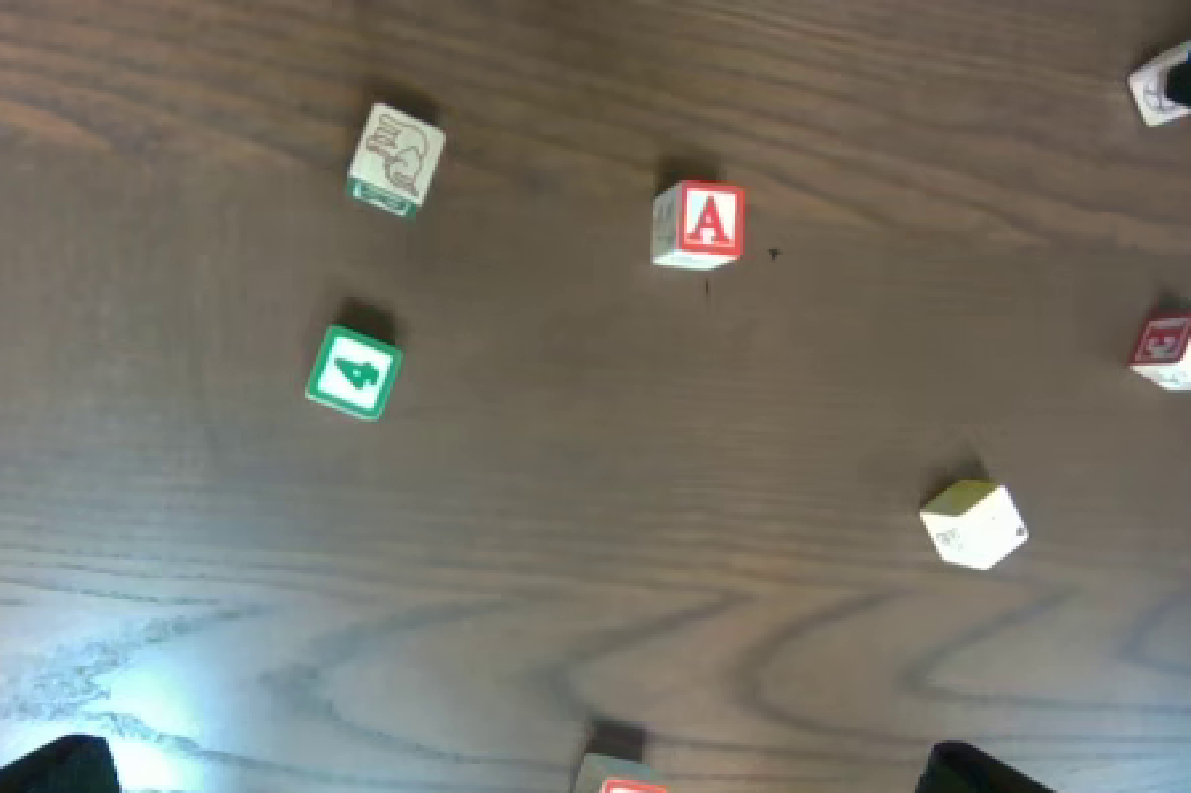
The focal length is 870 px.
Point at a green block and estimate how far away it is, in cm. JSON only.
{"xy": [356, 367], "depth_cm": 33.3}
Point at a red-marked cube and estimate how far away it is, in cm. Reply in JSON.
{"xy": [616, 791], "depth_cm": 37.1}
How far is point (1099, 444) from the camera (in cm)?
45.6
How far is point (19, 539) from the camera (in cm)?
33.7
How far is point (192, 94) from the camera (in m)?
0.341
